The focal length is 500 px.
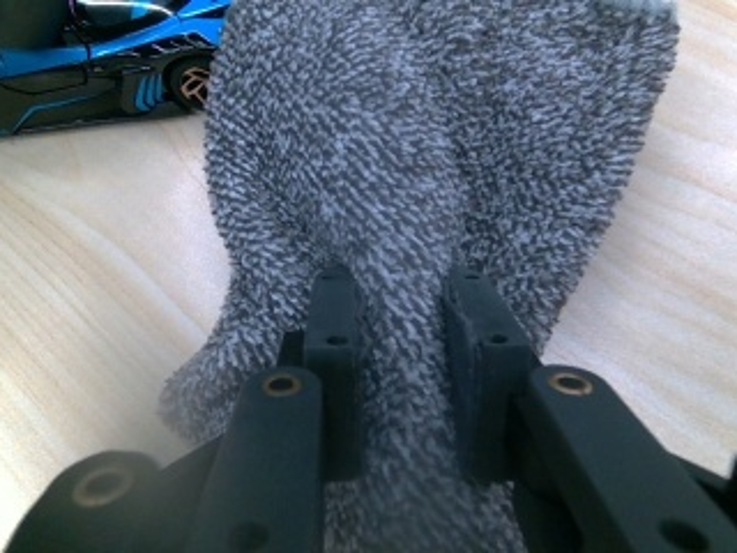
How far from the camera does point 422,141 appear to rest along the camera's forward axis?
0.329 ft

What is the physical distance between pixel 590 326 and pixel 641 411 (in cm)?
2.2

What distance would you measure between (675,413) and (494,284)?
5.8cm

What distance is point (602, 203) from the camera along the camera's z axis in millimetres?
99

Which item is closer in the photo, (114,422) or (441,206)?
(441,206)

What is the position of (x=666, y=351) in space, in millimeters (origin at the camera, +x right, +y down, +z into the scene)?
(71, 18, 120)

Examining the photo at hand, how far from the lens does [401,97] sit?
0.103 meters

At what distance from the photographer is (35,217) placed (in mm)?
145

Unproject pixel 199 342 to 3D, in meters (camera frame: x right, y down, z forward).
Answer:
(-0.044, 0.017, 0.129)

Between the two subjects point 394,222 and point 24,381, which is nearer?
point 394,222

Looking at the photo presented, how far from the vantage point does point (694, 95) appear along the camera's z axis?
0.471 ft

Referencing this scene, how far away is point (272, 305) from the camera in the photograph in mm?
94

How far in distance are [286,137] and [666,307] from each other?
99 mm

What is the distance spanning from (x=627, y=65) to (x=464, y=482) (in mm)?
89

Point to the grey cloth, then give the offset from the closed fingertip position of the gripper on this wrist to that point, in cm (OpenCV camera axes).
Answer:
(418,148), offset (0.4, -3.2, -1.3)

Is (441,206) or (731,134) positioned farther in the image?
(731,134)

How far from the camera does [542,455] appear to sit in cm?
6.2

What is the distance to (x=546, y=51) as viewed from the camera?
11.1 cm
